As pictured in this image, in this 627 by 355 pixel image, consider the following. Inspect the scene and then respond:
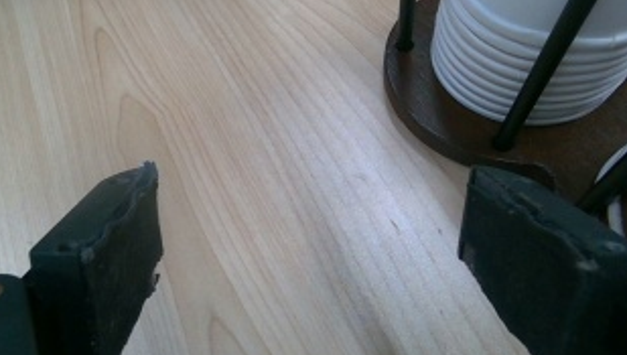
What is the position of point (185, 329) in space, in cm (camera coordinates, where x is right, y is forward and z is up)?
(-4.9, 16.6, -5.9)

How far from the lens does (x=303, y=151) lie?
201mm

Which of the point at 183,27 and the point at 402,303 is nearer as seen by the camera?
the point at 402,303

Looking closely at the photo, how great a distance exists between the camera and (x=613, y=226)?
0.143 m

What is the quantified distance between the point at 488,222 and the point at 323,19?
17.8 cm

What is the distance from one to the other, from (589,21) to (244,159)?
0.445 feet

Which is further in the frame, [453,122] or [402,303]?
[453,122]

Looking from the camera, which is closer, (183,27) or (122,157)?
(122,157)

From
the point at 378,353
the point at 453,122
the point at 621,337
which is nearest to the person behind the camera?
the point at 621,337

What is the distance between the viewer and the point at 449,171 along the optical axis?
19.1cm

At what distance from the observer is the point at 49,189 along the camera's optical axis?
200mm

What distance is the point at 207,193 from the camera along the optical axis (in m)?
0.193

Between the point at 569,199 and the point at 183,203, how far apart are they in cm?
15.3

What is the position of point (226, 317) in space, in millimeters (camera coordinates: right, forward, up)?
(-34, 168, -54)

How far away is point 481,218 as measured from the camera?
93 millimetres

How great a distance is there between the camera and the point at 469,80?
17.9 centimetres

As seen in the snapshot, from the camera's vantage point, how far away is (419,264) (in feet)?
0.568

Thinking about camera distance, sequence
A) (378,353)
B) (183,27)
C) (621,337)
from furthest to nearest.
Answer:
(183,27), (378,353), (621,337)

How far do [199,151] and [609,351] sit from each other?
170mm

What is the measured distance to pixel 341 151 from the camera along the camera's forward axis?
199 millimetres

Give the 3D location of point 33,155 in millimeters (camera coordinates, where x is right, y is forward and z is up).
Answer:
(-141, 210, 11)

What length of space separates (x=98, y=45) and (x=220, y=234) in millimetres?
144

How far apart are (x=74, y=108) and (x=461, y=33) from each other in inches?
7.50
